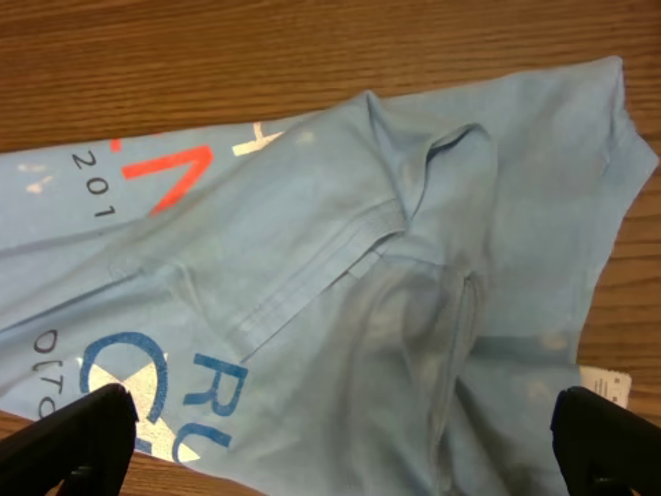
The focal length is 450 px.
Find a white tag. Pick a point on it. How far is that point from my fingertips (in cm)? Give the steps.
Where the fingertips would meet: at (342, 410), depth ~ 9.5 cm
White tag: at (609, 383), depth ~ 20.5 cm
Forward = object depth - fingertip depth = 20.5 - 9.5 = 11.0 cm
Right of the fingertips ~ 12.3 cm
Down from the fingertips ~ 2.9 cm
Distance = sqrt(forward**2 + right**2 + down**2) = sqrt(11.0**2 + 12.3**2 + 2.9**2) = 16.8 cm
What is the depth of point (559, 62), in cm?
21.5
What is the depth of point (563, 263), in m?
0.211
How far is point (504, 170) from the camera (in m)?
0.219
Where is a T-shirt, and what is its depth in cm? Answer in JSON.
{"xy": [317, 270], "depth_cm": 23.5}
